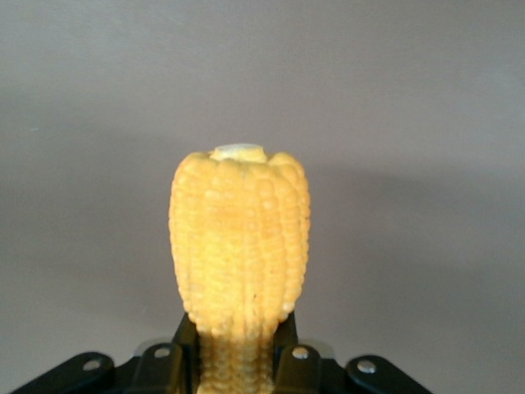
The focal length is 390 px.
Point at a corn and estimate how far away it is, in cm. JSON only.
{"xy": [240, 199], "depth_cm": 12.1}
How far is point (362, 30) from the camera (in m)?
0.269
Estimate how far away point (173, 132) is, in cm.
29.4
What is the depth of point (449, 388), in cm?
32.6
